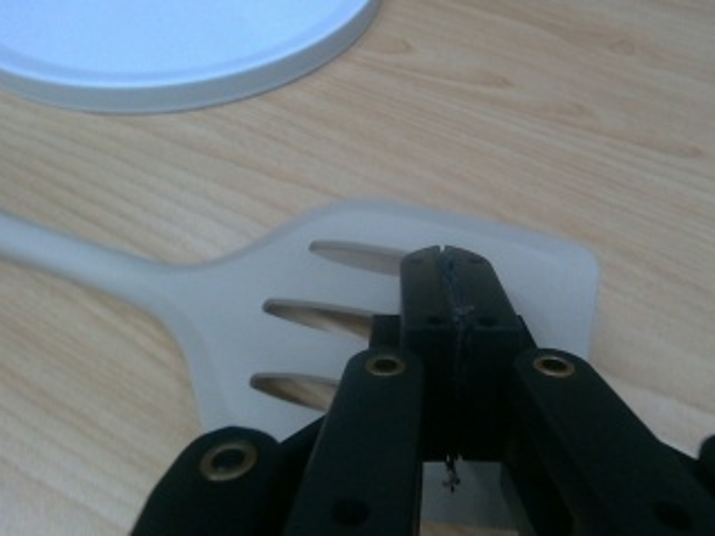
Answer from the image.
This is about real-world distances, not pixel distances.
Straight-line distance, the spot at pixel 112,376 to the spot at pixel 182,219: 5.6 centimeters.
The spot at pixel 624,121 lies at roughly 19.8 centimeters from the camera.
Measured from the camera, the farther of the spot at pixel 325,249 and the spot at pixel 611,27 is the spot at pixel 611,27.
